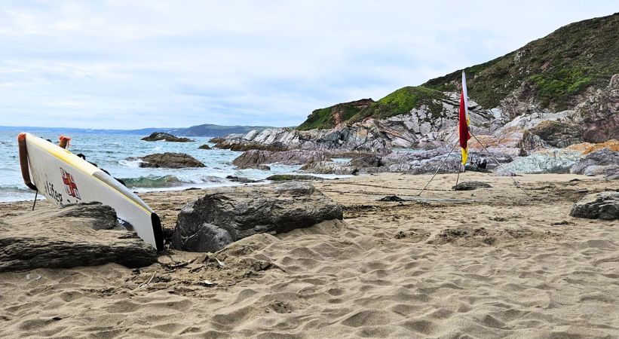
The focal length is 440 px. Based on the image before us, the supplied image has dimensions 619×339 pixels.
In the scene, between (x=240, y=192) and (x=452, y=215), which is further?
(x=452, y=215)

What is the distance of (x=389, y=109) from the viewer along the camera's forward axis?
2457 inches

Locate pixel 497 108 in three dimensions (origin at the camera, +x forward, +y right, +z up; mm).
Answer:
(60250, 25634, 8287)

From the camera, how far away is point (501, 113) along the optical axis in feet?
191

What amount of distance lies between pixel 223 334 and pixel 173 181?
13501 millimetres

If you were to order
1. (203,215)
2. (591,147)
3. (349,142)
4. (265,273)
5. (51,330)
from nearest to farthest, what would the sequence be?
(51,330) < (265,273) < (203,215) < (591,147) < (349,142)

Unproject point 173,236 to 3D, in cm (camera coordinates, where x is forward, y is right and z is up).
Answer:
(558, -172, -85)

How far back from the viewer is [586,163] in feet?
54.4

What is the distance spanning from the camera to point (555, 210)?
25.1ft

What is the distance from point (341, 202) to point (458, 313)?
6552mm

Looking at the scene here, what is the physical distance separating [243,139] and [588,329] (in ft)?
200

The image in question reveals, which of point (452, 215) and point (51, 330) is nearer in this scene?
point (51, 330)

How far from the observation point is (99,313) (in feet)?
10.3

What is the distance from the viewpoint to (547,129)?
31.4 meters

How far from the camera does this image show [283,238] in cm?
536

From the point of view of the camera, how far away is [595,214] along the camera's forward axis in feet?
21.7

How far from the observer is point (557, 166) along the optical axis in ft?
60.0

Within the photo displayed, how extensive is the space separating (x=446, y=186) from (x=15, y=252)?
11229mm

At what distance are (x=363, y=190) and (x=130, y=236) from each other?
27.6ft

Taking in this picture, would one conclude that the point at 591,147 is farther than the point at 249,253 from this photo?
Yes

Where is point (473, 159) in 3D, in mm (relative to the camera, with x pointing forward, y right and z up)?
(20359, 7584, 470)

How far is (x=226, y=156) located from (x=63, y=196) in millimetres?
29857

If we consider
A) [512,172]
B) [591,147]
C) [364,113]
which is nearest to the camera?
[512,172]
